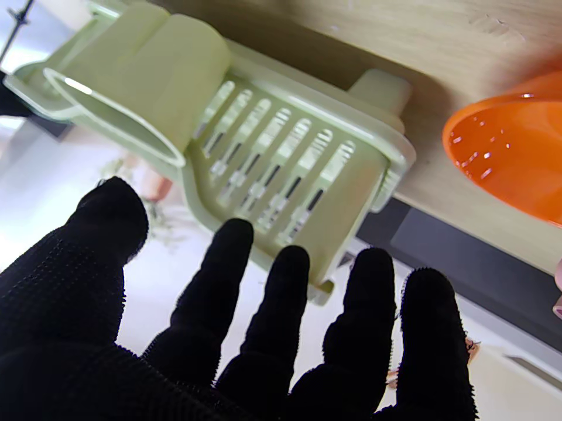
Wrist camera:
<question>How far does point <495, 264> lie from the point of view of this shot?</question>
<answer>roughly 58.6 cm</answer>
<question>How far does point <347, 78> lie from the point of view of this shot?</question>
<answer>roughly 32.3 cm</answer>
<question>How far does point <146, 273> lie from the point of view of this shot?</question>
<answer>roughly 79.0 cm</answer>
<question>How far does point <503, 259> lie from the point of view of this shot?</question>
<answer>roughly 58.2 cm</answer>
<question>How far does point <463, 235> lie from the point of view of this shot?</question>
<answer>roughly 61.3 cm</answer>
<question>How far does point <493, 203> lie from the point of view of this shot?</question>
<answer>roughly 39.8 cm</answer>
